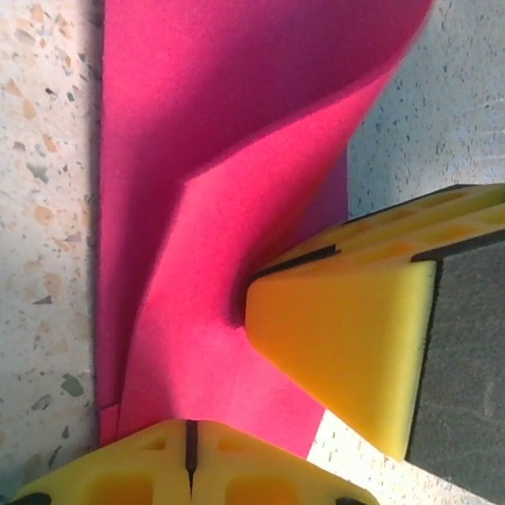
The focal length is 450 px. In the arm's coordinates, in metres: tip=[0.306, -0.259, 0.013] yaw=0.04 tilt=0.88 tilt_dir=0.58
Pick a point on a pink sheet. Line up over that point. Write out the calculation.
Pink sheet: pixel (236, 99)
Where the gripper would land: (174, 437)
Error right in the picture: about 0.014 m
Error up in the picture: about 0.073 m
Picture right, in the arm's axes = (cos(yaw), sin(yaw)) = (cos(0.04), sin(0.04)) = (0.999, 0.040)
Picture up, in the arm's axes = (-sin(yaw), cos(yaw)) = (-0.040, 0.999)
Move = error right * picture right + error up * picture up = 0.014 * (0.999, 0.040) + 0.073 * (-0.040, 0.999) = (0.011, 0.073) m
New position = tip + move = (0.306, -0.259) + (0.011, 0.073) = (0.317, -0.186) m
Length of the move = sqrt(0.011^2 + 0.073^2) = 0.074 m
Already lined up (within 0.02 m)? 0.074 >= 0.02, so no
